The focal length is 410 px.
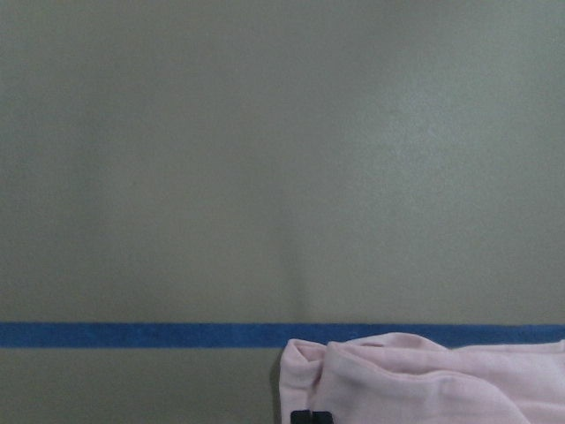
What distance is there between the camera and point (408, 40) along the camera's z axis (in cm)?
23.0

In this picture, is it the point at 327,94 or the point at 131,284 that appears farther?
the point at 327,94

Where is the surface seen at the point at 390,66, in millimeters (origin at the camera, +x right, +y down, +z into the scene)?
(59, -81, 224)

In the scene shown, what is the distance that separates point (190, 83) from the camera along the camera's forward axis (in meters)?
0.210

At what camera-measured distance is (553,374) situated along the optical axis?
0.589ft

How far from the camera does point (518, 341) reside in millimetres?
186

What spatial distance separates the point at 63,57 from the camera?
20.8cm

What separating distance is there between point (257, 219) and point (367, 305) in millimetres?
63

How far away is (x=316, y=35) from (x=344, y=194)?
9.3 centimetres

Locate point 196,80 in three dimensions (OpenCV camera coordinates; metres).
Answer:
(-0.044, -0.069, 0.211)

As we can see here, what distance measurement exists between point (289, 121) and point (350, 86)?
0.131 ft

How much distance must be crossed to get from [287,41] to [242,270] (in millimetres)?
127

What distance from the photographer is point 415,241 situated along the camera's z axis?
195mm

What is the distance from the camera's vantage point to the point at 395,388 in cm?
16.3

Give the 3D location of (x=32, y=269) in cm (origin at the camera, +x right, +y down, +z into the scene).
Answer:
(-10.8, 2.4, 17.6)

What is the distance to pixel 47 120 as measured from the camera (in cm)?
19.7

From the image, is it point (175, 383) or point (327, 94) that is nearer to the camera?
point (175, 383)

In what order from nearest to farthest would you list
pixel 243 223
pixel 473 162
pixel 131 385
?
pixel 131 385
pixel 243 223
pixel 473 162

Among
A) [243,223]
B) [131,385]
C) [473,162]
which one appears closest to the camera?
[131,385]

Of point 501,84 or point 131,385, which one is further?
point 501,84

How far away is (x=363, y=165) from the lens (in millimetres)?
205

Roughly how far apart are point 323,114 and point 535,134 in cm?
11.5

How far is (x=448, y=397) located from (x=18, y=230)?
0.642 ft
